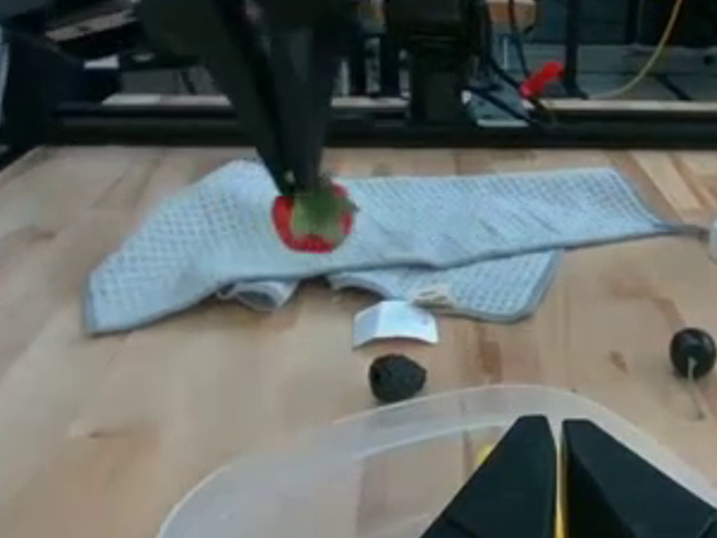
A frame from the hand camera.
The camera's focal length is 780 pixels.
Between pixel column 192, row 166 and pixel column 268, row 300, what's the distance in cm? 27.3 cm
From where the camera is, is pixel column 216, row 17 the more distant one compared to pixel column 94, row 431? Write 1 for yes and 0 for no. 0
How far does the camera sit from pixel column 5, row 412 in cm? 38.4 cm
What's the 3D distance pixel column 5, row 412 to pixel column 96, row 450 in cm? 5.8 cm
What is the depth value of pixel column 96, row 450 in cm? 35.3 cm
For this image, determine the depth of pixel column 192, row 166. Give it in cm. 69.5 cm
